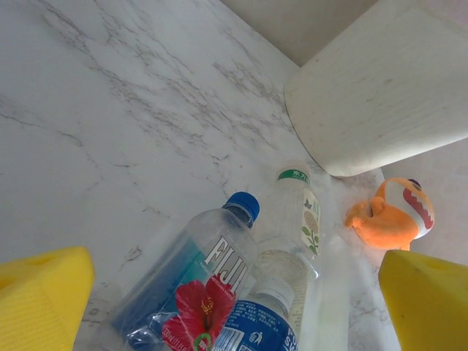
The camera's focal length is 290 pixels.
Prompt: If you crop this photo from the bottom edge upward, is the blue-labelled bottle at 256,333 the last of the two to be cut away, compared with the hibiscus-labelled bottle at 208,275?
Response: no

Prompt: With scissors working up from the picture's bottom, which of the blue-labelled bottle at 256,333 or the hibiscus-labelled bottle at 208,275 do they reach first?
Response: the blue-labelled bottle

